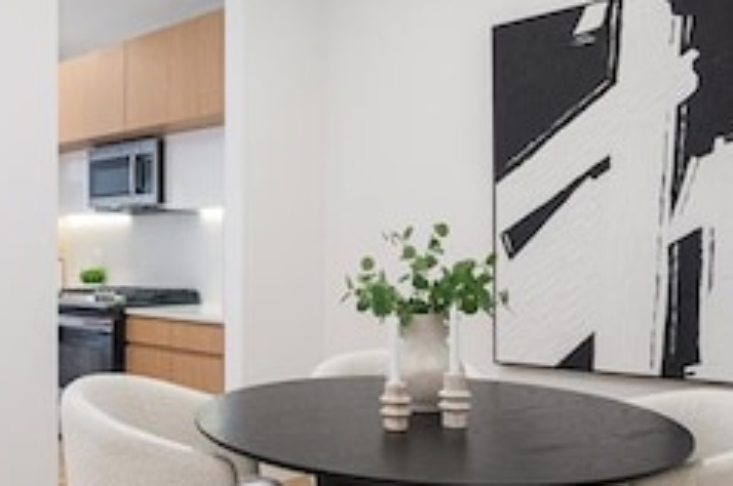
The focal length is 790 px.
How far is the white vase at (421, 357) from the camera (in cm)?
203.5
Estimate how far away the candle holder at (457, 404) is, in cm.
191.4
